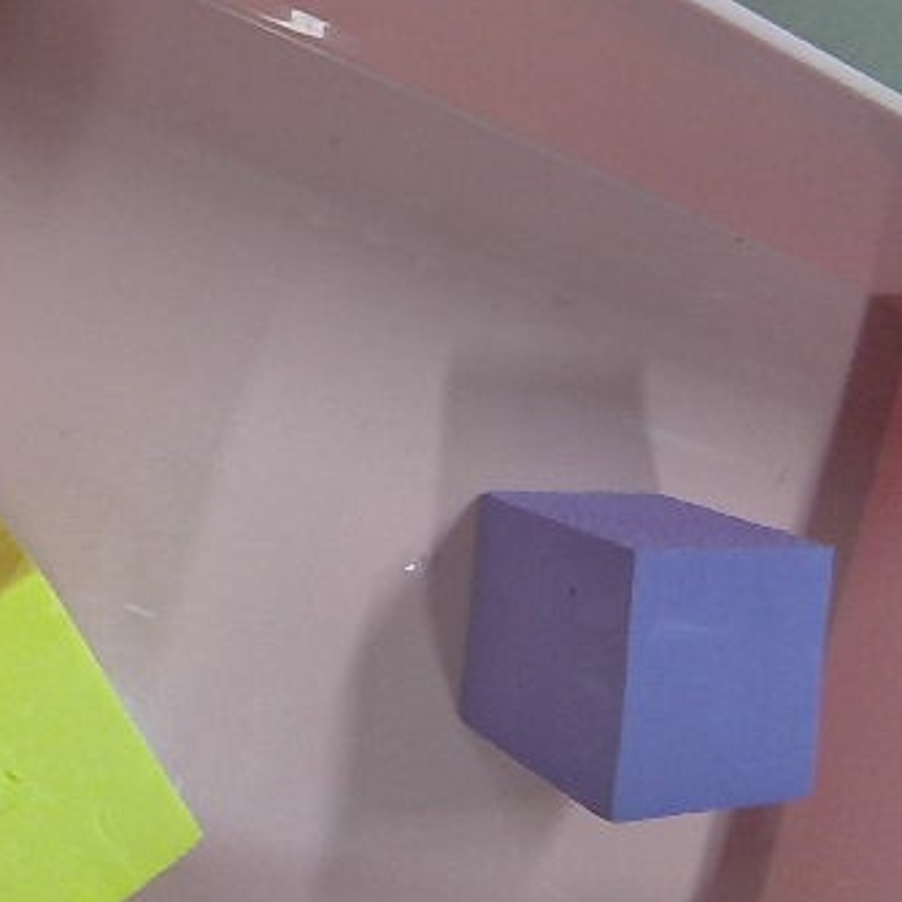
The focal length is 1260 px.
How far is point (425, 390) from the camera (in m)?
0.317
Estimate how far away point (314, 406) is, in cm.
30.4
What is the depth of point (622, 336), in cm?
34.2
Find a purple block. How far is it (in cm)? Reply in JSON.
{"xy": [646, 627], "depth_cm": 27.3}
